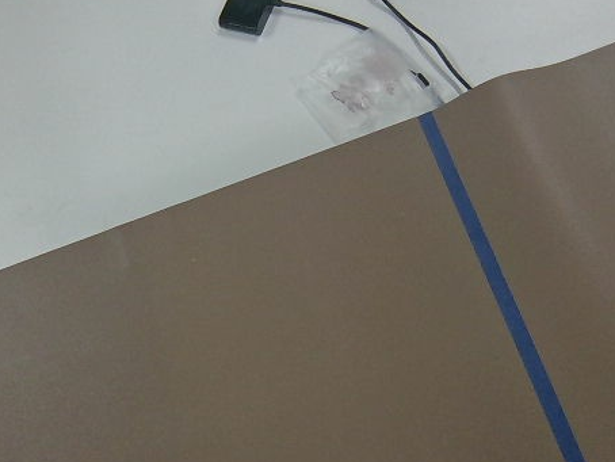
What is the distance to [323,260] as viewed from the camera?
41.8cm

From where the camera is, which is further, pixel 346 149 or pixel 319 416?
pixel 346 149

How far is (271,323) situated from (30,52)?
450mm

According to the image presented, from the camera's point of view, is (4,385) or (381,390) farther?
(4,385)

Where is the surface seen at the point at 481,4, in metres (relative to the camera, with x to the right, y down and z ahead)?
(0.161, -0.208, 0.590)

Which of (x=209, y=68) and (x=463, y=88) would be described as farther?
(x=209, y=68)

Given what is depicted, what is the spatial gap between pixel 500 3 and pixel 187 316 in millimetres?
404

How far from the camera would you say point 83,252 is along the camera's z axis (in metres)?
0.456

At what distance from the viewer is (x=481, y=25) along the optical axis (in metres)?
0.581

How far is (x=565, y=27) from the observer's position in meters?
0.562

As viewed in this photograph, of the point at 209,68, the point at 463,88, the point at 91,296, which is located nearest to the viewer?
the point at 91,296

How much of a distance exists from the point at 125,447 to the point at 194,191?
9.72 inches

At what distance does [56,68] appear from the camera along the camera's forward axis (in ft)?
2.166

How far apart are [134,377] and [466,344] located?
217 millimetres

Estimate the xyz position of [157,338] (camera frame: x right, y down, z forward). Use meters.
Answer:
(-0.101, 0.072, 0.422)

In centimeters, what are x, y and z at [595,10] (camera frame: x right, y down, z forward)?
(25.4, -19.5, 56.2)

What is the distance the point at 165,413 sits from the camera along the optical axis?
15.83 inches

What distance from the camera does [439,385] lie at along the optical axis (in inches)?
14.75

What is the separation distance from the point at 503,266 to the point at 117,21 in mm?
484

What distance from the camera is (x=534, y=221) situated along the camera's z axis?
1.308ft

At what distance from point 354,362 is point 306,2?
1.276 feet

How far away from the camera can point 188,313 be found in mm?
423

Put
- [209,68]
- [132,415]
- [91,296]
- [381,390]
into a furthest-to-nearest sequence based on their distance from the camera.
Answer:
[209,68] → [91,296] → [132,415] → [381,390]
